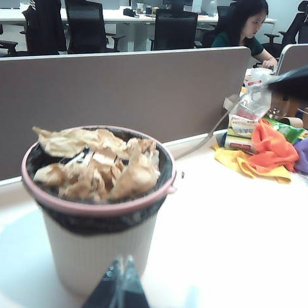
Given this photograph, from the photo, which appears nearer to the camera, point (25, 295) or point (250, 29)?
point (25, 295)

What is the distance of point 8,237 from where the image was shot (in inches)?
26.07

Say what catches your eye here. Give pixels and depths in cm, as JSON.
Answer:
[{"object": "trash can", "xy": [99, 244], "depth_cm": 45.3}]

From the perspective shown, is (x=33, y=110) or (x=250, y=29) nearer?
(x=33, y=110)

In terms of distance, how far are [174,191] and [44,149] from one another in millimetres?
228

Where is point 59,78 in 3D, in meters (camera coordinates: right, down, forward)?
(-0.234, -0.186, 0.721)

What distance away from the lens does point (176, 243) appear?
68.9 cm

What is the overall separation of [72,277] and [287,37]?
173.03 inches

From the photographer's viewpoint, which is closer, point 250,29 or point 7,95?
point 7,95

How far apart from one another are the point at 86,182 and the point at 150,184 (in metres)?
0.096

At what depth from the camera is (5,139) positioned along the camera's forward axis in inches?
28.79

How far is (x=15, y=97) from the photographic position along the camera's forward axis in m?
0.689

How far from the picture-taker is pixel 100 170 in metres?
0.448

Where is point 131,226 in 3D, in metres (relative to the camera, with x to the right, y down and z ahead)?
(-0.032, 0.104, 0.413)

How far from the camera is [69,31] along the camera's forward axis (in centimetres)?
307.3

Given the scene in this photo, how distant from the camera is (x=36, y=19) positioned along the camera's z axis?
2.653 metres

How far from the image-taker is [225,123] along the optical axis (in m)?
1.179

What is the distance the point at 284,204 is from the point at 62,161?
2.152ft
